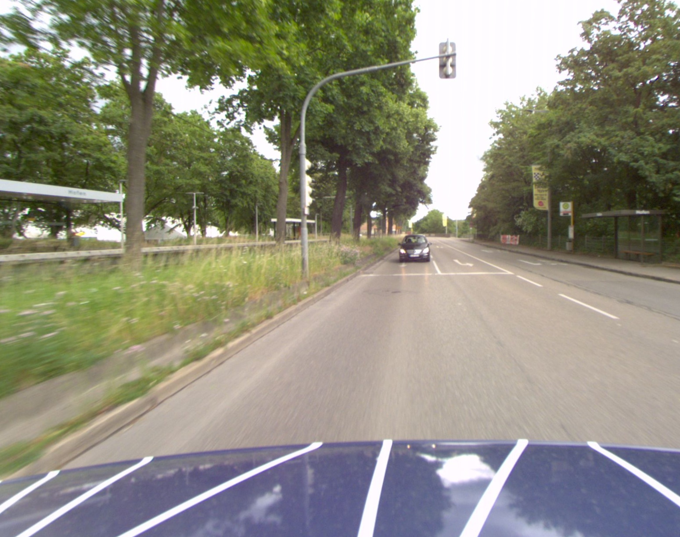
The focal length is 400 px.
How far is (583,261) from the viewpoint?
64.2 feet

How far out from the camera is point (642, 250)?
51.4ft

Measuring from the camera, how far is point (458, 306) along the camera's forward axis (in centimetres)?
877

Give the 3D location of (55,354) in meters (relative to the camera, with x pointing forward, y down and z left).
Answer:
(4.11, 0.77, 2.57)

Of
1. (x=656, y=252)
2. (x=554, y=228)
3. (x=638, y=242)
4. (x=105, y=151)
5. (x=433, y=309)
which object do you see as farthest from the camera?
(x=554, y=228)

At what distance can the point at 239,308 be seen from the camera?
701cm

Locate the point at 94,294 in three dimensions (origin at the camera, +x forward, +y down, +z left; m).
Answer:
(5.46, 0.30, 3.00)

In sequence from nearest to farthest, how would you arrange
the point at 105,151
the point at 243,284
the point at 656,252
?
the point at 243,284 → the point at 656,252 → the point at 105,151

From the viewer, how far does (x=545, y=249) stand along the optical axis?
101ft

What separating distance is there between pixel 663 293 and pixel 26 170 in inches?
1063

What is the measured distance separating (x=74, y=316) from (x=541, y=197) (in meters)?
32.4

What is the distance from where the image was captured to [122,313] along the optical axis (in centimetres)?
557

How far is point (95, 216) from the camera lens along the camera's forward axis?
30060 millimetres

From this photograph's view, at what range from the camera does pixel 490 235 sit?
56458 millimetres

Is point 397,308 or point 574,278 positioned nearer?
point 397,308

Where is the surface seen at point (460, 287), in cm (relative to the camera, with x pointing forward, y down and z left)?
(1181, 57, -372)

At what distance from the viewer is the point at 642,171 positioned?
14415 millimetres

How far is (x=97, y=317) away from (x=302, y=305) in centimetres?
438

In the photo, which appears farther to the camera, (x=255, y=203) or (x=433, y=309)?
(x=255, y=203)

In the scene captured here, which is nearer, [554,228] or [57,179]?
[57,179]

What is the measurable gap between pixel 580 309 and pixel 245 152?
120ft

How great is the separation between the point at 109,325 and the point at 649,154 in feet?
62.3

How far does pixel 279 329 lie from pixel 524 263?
55.5 ft
